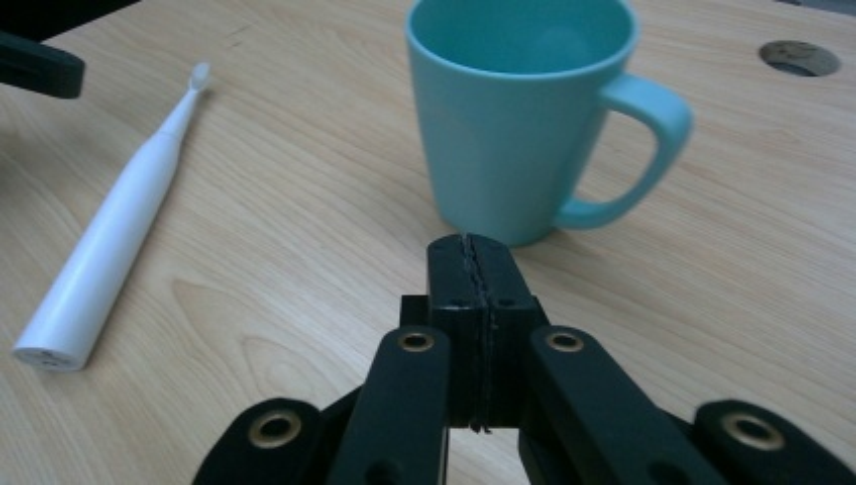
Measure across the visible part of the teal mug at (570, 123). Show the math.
Actual size ≈ 10.1 cm
Endpoints: (418, 123), (691, 123)
Apparent size = 691 − 418 = 273 px
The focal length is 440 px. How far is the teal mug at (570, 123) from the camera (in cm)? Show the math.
Distance from the camera = focal length × actual size / apparent size = 440 × 10.1 / 273 = 16.3 cm
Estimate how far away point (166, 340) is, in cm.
20.3
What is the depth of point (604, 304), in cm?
20.1
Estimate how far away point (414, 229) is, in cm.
23.6
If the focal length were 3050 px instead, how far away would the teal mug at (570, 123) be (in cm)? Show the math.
Distance from the camera = focal length × actual size / apparent size = 3050 × 10.1 / 273 = 112.8 cm
